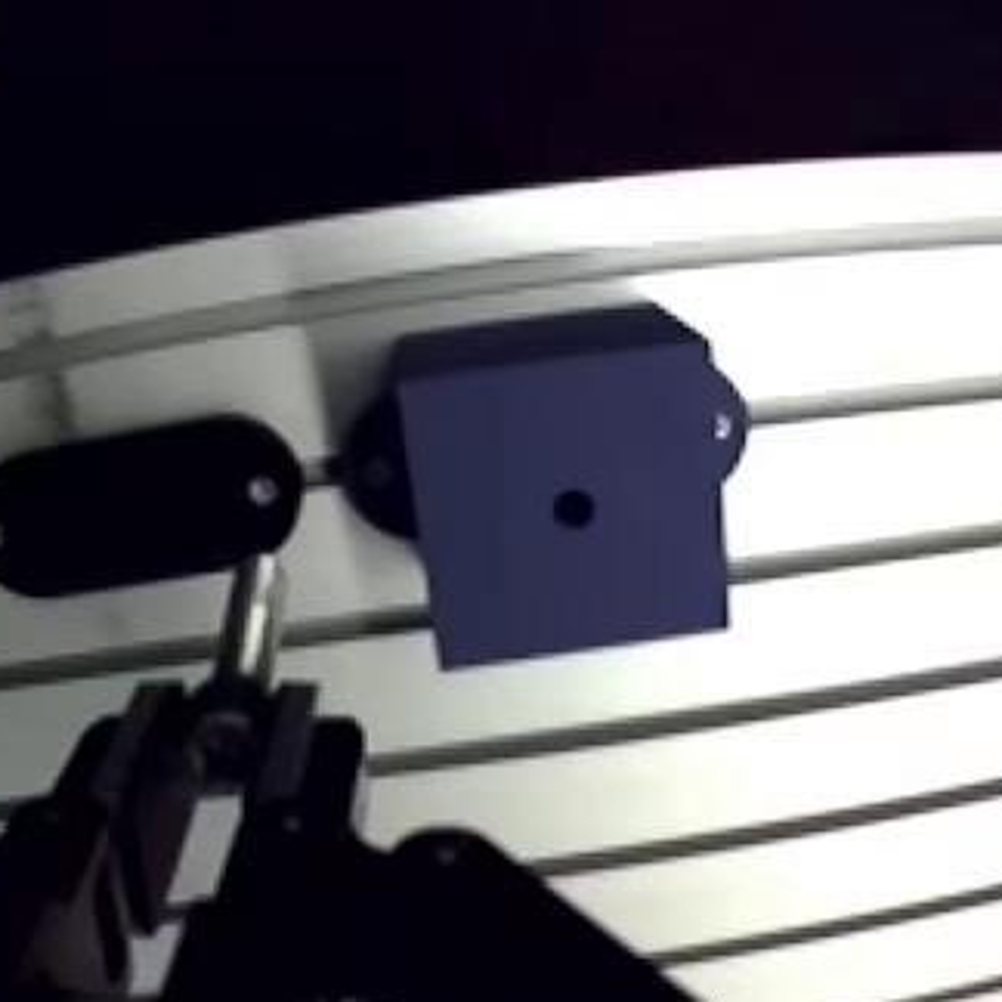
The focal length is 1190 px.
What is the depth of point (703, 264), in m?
0.331
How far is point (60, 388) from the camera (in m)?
0.335
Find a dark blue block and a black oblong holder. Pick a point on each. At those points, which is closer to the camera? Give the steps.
Dark blue block: pixel (567, 446), depth ≈ 27.5 cm
Black oblong holder: pixel (162, 502), depth ≈ 33.8 cm
Depths: 27.5 < 33.8
Closer: dark blue block
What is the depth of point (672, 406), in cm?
27.2
